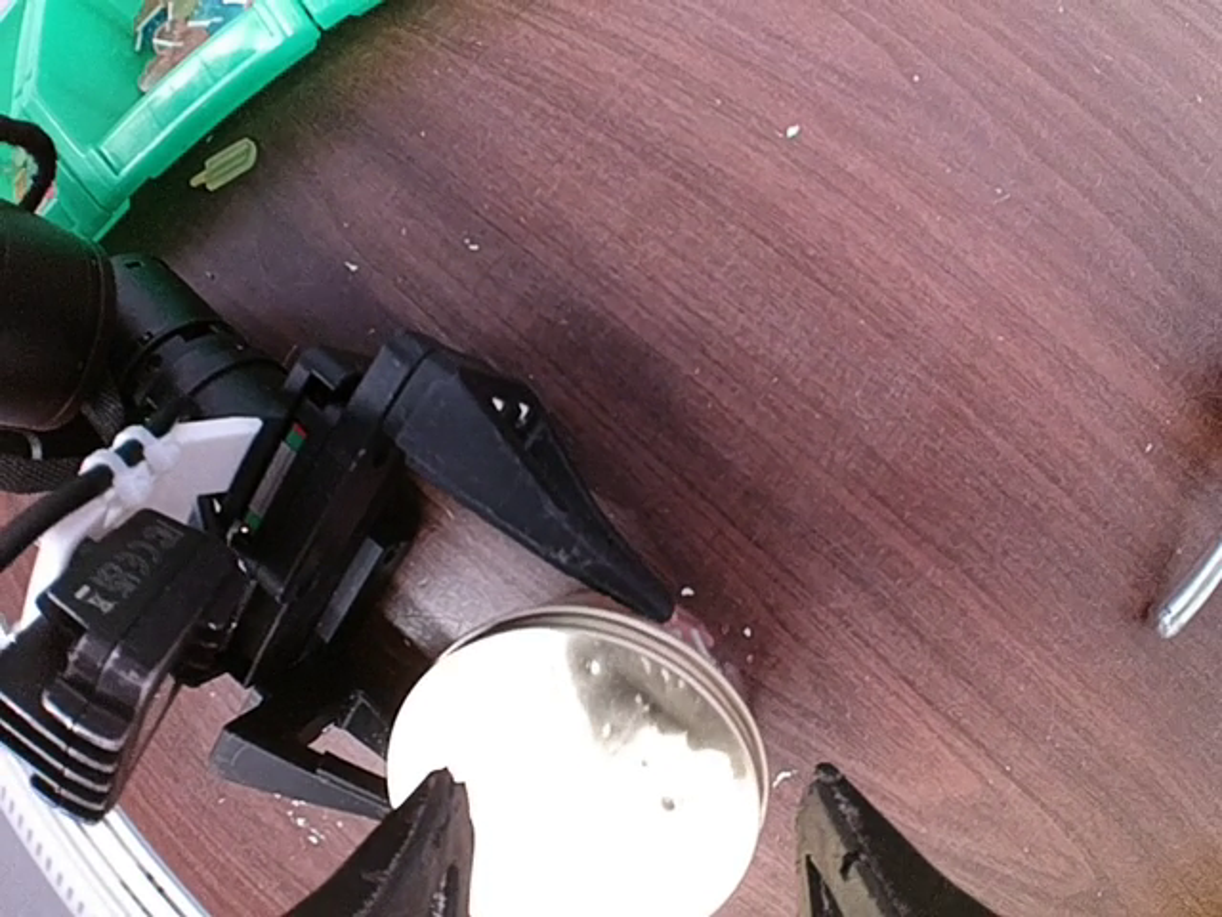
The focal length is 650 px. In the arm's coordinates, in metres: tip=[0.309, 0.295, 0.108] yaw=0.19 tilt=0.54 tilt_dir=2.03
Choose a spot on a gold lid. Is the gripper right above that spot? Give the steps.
Gold lid: at (604, 749)
Where the gripper would land: (643, 770)
Offset right in the picture ≈ -0.006 m
Offset up in the picture ≈ 0.003 m
Picture right, in the arm's axes = (cos(yaw), sin(yaw)) = (cos(0.19), sin(0.19)) = (0.982, 0.189)
Picture up, in the arm's axes = (-sin(yaw), cos(yaw)) = (-0.189, 0.982)
Move = offset right × picture right + offset up × picture up = -0.006 × (0.982, 0.189) + 0.003 × (-0.189, 0.982) = (-0.006, 0.002) m
Goal = tip + move = (0.309, 0.295) + (-0.006, 0.002) = (0.303, 0.297) m
Distance to move = √((-0.006)² + 0.002²) = 0.006 m
Lined up (within 0.02 m)? 0.006 < 0.02, so yes
